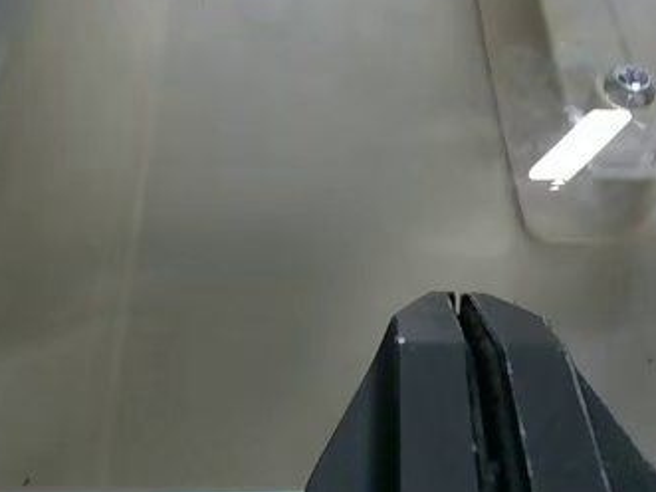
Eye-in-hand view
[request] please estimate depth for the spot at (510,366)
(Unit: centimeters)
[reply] ~6.9 cm.
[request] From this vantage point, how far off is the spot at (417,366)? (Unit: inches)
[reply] ~2.9 in.
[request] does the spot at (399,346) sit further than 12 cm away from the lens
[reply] No.
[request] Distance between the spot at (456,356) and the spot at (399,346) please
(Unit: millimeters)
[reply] ~7 mm.
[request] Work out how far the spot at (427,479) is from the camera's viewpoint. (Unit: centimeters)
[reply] ~6.0 cm.
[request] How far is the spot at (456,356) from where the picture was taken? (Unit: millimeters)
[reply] ~73 mm.
